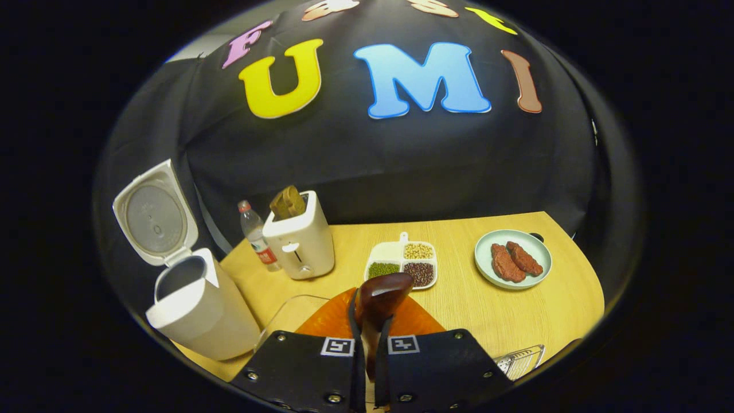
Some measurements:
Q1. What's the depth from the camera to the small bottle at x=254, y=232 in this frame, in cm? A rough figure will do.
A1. Looks like 39 cm.

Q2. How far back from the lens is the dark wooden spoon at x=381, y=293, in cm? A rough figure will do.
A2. About 7 cm from the camera.

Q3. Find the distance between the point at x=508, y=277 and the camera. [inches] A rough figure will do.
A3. The camera is 11 in from the point at x=508, y=277.

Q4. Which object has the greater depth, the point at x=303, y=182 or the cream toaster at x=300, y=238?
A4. The point at x=303, y=182 is the farther one.

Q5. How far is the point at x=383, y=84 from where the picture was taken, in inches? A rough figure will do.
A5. About 15 in from the camera.

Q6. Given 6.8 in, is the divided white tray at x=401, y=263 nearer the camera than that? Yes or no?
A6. No

